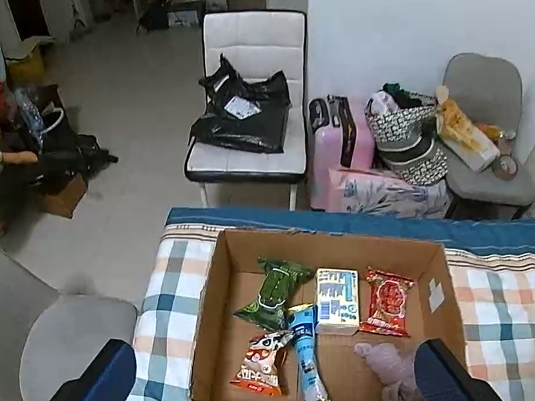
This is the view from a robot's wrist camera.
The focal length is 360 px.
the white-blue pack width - 6.2 centimetres.
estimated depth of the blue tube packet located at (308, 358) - 46.1 centimetres.
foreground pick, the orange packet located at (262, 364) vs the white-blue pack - The orange packet.
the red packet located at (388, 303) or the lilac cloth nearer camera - The lilac cloth.
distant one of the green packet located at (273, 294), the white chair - The white chair.
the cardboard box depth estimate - 46.6 centimetres.
